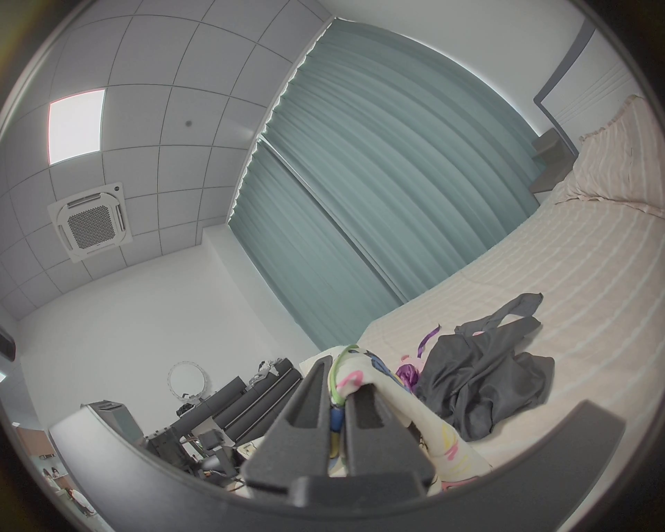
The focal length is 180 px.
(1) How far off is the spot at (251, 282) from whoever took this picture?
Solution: Somewhere near 2519mm.
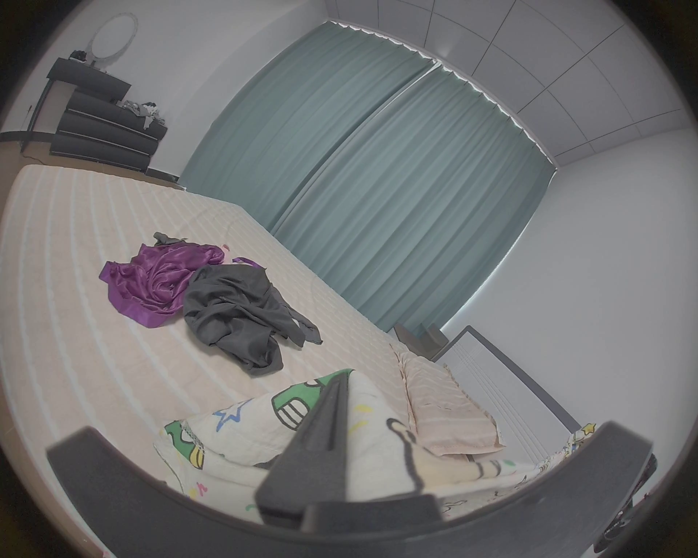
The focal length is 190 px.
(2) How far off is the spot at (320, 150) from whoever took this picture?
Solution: Somewhere near 1451mm.
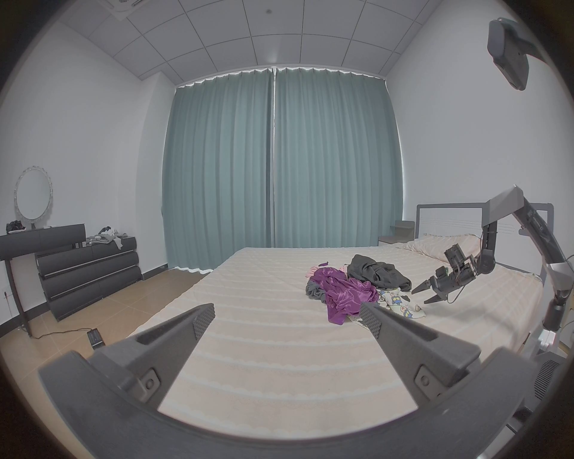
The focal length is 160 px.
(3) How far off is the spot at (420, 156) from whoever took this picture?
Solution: Somewhere near 1330mm.
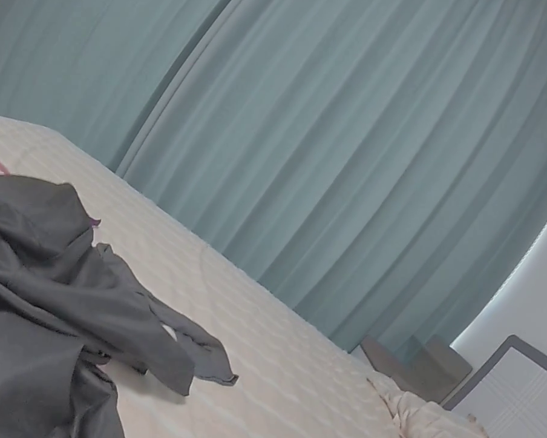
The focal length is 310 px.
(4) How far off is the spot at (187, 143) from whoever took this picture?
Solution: Somewhere near 1384mm.
